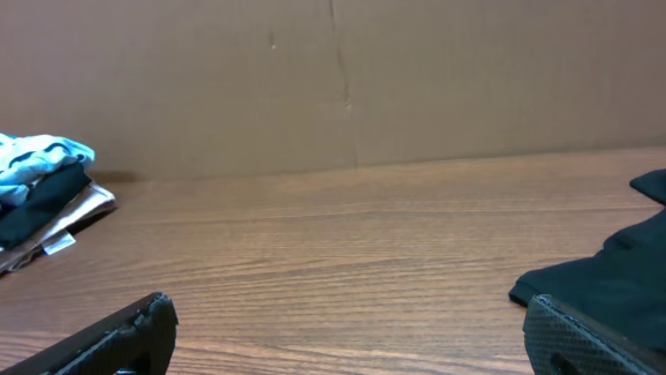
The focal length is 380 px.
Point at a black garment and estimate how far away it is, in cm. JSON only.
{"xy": [19, 220], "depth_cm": 51.2}
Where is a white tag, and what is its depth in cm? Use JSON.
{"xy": [61, 240], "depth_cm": 56.5}
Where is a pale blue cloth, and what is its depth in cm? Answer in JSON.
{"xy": [21, 157], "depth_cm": 54.6}
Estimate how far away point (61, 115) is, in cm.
70.7
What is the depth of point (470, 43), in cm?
53.1
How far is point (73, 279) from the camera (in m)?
0.474
